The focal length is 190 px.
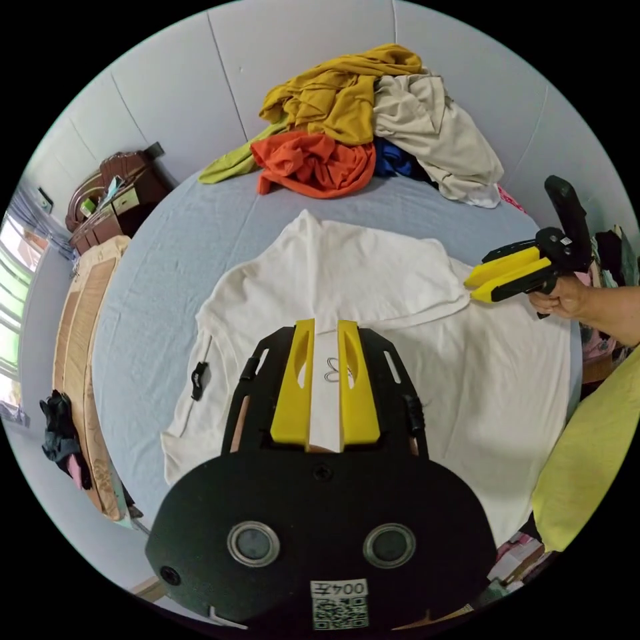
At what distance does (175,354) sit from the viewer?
1.103 ft

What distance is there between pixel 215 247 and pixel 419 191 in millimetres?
596

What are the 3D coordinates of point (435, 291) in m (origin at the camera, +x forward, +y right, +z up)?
(0.324, 0.217, 0.070)

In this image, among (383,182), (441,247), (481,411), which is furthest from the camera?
(383,182)

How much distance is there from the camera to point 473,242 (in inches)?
14.65

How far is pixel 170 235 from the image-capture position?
1.479ft

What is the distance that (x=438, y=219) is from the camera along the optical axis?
0.40 meters

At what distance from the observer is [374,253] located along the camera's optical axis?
1.148ft

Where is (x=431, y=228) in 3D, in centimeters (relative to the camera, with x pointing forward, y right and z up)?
(38.9, 27.0, 24.8)

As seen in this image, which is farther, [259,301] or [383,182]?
[383,182]

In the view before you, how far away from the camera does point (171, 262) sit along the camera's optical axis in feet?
1.36

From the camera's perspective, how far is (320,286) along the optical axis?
1.114 ft

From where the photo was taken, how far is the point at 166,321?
1.183ft

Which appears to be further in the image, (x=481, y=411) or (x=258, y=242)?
(x=258, y=242)

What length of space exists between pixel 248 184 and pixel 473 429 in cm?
87.8

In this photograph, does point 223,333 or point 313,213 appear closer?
point 223,333

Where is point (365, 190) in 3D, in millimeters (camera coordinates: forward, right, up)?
(437, 118, 382)

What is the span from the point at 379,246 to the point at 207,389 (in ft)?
1.43

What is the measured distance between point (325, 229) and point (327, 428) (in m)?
0.38

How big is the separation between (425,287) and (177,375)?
1.769 feet

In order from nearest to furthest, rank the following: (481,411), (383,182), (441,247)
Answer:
(481,411) → (441,247) → (383,182)

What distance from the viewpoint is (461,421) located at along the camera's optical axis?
263 mm

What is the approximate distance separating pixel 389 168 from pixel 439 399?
613mm
